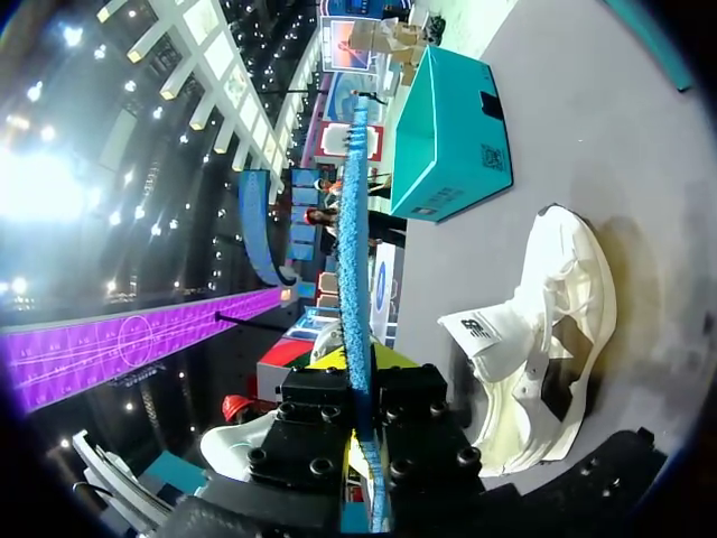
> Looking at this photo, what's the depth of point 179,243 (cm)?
~488.9 cm
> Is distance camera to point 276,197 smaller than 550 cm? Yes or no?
no
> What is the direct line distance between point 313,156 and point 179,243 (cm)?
~508.7 cm
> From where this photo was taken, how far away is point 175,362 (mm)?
~4484 mm
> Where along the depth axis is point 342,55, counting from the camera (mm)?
~5312 mm
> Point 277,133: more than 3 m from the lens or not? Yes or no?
yes
